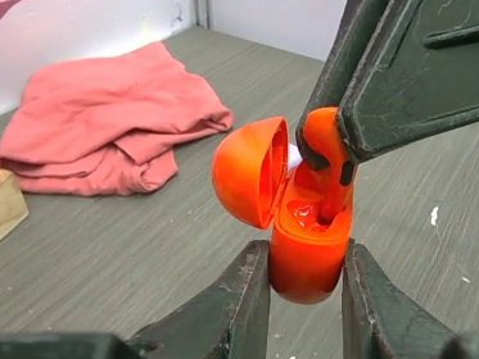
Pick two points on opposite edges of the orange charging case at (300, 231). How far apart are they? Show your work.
Actual size ≈ 5.1 cm
Edge pixels: (266, 120), (322, 300)
Size in the image = √((322 − 266)² + (300 − 120)²) = 189 px
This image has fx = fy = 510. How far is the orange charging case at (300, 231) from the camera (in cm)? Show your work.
Depth = focal length × actual size ÷ size in the image = 510 × 5.1 ÷ 189 = 13.8 cm
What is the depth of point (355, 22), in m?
0.146
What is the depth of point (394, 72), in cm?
12.5
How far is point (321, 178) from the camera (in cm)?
13.2
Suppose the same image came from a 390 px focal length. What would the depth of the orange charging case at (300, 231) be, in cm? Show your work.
Depth = focal length × actual size ÷ size in the image = 390 × 5.1 ÷ 189 = 10.5 cm
